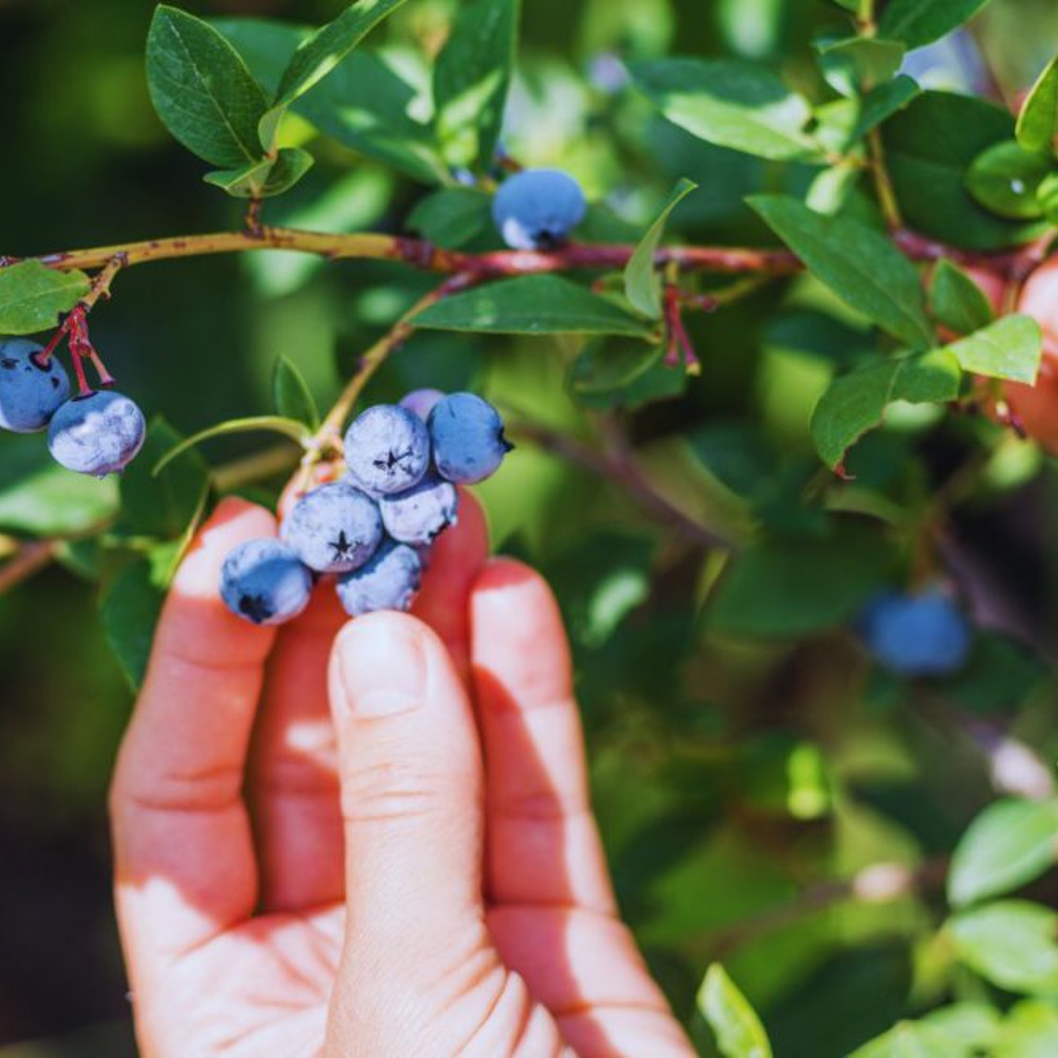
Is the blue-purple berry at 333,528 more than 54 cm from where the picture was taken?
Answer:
no
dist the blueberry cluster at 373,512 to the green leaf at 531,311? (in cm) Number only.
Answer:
3.5
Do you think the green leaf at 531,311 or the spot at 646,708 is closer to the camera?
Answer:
green leaf at 531,311
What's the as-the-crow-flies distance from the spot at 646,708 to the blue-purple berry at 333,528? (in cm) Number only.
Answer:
13.3
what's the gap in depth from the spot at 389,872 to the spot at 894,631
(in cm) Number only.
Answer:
9.3
